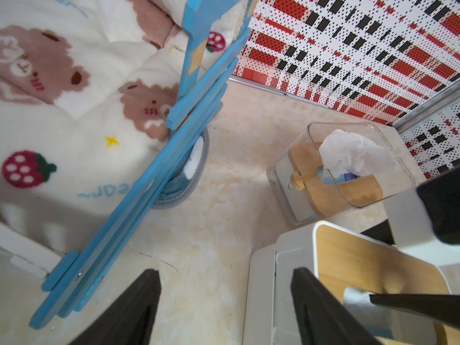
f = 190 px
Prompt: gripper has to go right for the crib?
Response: no

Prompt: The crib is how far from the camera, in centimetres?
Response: 11 cm

